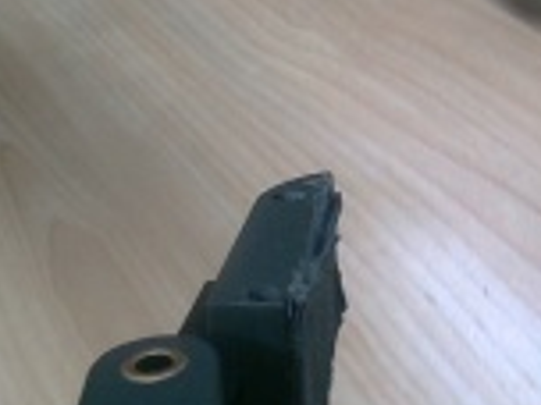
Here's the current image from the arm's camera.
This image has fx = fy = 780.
Is the surface at (457, 47) less than 70 centimetres away from where the picture was taken?
[A] No
[B] Yes
-> B
depth from camera for the surface at (12, 360)
[A] 89.1 centimetres
[B] 158.7 centimetres
[C] 50.0 centimetres
[D] 28.1 centimetres
-> D
How distant is the surface at (80, 364) from the surface at (12, 360)?
[A] 1.6 centimetres
[B] 0.9 centimetres
[C] 2.6 centimetres
[D] 0.5 centimetres
-> C
Could you estimate how far the surface at (350, 55) is from the camera?
[A] 47.8 centimetres
[B] 21.0 centimetres
[C] 31.7 centimetres
-> C
Estimate the distance from the camera to the surface at (204, 257).
[A] 53.4 centimetres
[B] 27.8 centimetres
-> B
From the surface at (457, 47), how far is the surface at (371, 300)?
[A] 11.6 centimetres
[B] 1.6 centimetres
[C] 6.0 centimetres
[D] 3.1 centimetres
-> A
